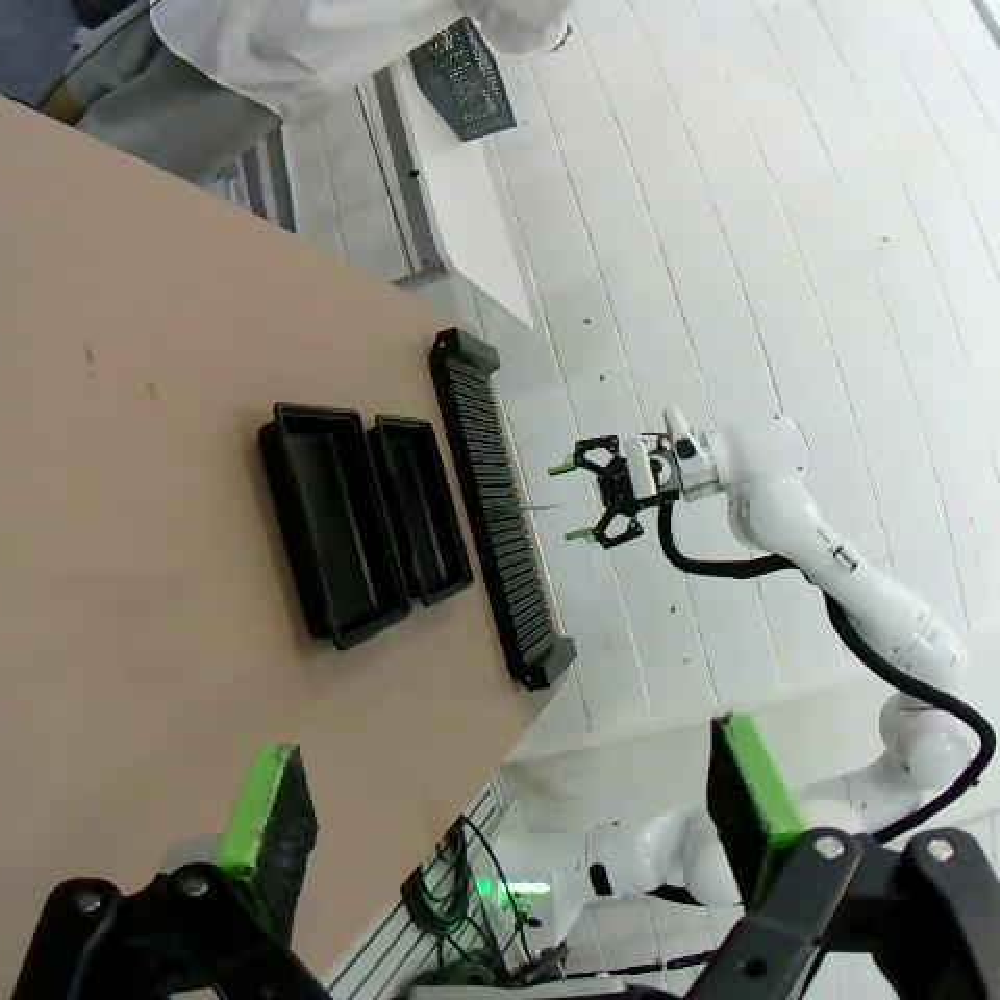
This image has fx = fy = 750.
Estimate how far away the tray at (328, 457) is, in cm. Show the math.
Physical size ≈ 19.1 cm
Edge pixels: (303, 406), (364, 640)
Size in the image = √((364 - 303)² + (640 - 406)²) = 242 px
Distance from the camera = focal length · physical size / size in the image = 750 · 19.1 / 242 = 59.2 cm
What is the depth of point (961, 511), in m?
1.866
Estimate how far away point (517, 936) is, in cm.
97.0
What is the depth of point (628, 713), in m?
2.114
